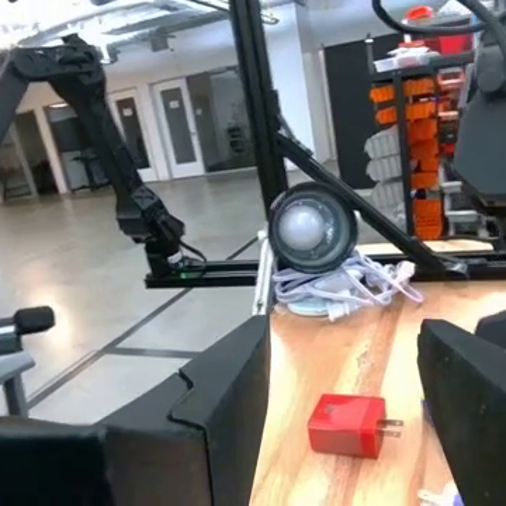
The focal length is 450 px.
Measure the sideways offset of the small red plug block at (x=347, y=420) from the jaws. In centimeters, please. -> It comes to 2.9 cm right.
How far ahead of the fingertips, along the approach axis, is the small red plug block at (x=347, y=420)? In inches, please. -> Still 7.7 in.
